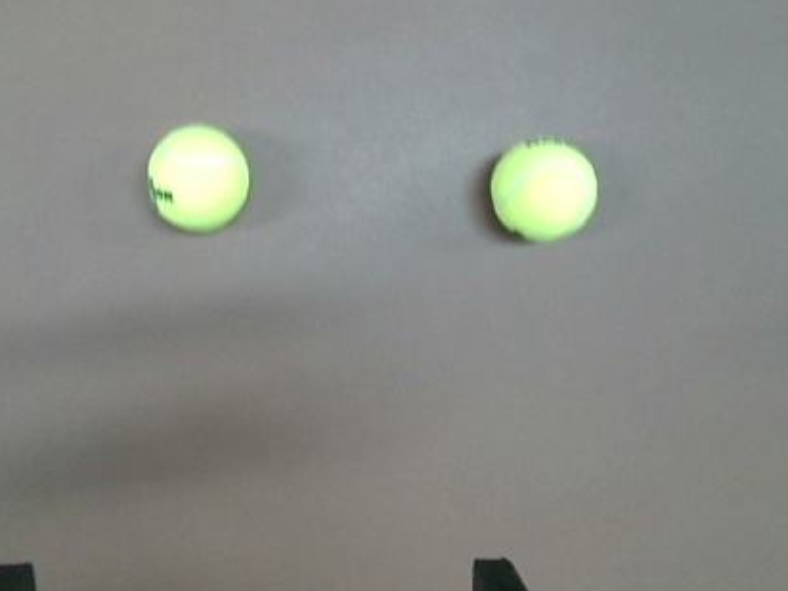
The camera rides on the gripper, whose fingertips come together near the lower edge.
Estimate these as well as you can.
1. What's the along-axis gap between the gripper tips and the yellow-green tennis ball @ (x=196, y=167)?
I'd say 32.8 centimeters.
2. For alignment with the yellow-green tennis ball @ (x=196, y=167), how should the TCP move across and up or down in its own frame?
Move the gripper 5.6 centimeters left and 11.1 centimeters up.
